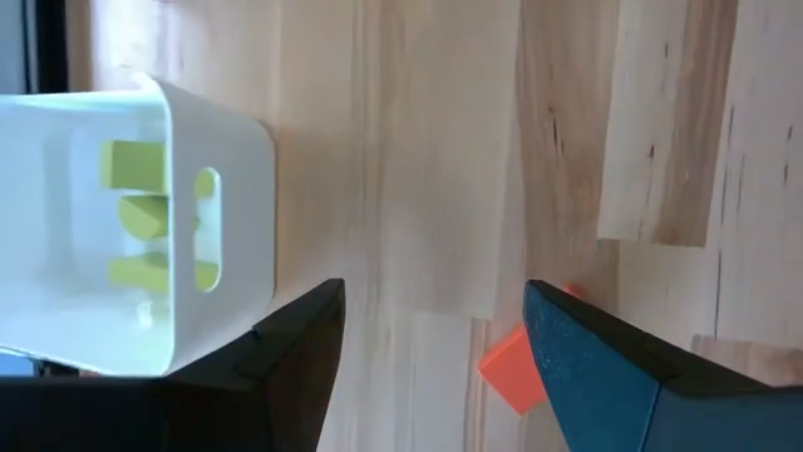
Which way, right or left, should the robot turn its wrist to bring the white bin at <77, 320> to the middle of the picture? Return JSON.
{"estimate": "left"}
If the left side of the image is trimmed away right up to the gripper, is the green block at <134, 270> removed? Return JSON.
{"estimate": "yes"}
